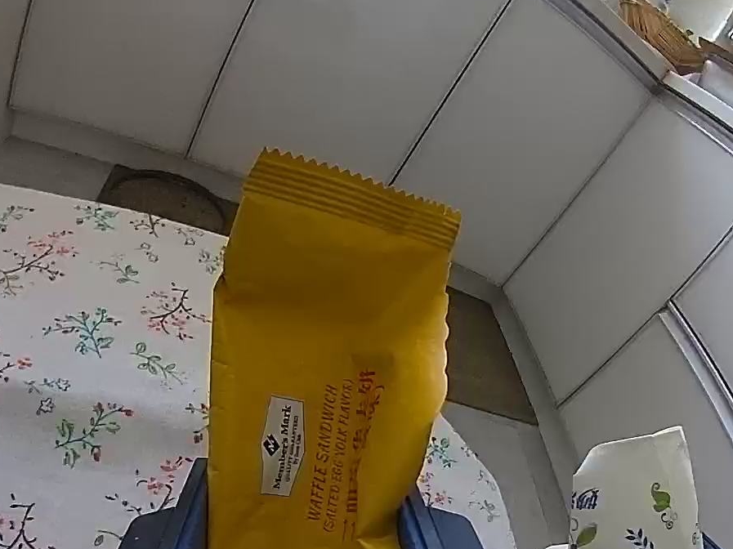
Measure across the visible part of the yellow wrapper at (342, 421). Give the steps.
Actual size ≈ 4.6 cm
Opposite edges: (209, 412), (431, 428)
Size in the image = √((431 − 209)² + (428 − 412)²) = 223 px
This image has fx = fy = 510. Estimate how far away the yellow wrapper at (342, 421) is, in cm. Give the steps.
Distance = focal length × actual size ÷ size in the image = 510 × 4.6 ÷ 223 = 10.5 cm
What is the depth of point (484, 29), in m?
0.74
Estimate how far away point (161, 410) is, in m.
0.31
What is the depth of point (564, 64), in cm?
77.3
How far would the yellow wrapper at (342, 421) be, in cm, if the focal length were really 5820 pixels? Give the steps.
Distance = focal length × actual size ÷ size in the image = 5820 × 4.6 ÷ 223 = 120.1 cm
